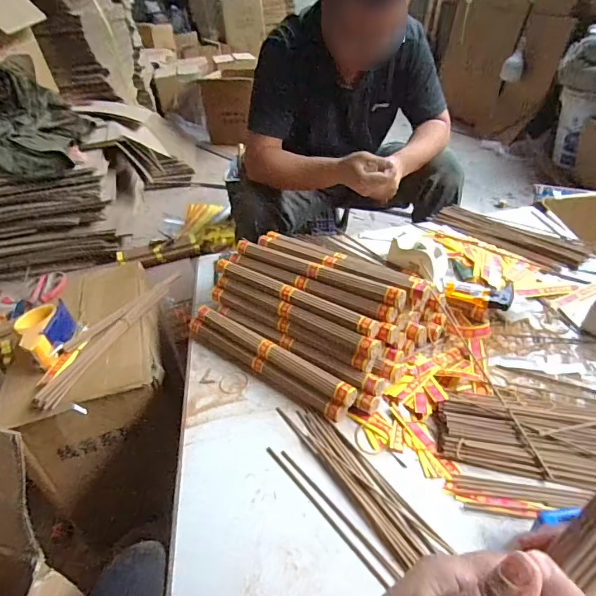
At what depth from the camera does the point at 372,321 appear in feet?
2.007

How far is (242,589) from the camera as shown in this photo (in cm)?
45.1

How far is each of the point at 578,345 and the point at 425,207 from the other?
2.002 ft

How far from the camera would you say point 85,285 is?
99.4 centimetres

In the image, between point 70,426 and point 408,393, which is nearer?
point 408,393

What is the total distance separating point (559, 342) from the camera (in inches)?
27.00

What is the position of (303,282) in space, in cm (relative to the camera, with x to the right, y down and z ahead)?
(0.8, -2.5, 70.3)

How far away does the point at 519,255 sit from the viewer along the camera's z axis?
86.4 centimetres

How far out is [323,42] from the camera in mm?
1034

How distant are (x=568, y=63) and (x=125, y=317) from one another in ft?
7.247

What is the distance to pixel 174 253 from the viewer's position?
1.766 metres

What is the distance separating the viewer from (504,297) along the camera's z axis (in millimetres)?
721

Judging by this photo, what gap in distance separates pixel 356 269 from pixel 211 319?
25.9cm

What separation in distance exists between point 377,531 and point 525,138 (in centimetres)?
236.3

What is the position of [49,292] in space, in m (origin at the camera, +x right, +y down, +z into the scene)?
(-0.540, -0.013, 0.966)

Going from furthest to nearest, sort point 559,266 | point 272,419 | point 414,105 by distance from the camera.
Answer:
point 414,105
point 559,266
point 272,419

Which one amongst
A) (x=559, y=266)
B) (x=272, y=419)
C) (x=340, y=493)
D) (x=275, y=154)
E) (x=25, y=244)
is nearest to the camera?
(x=340, y=493)

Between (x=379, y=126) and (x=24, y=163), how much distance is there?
1.230 metres

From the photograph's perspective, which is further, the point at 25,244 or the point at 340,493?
the point at 25,244

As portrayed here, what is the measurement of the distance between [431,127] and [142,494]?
1.085m

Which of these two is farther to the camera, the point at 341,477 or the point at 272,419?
the point at 272,419

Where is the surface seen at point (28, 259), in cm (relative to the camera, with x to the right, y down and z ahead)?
(-104.6, -15.1, 172.7)

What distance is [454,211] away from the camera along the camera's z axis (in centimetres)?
104.0
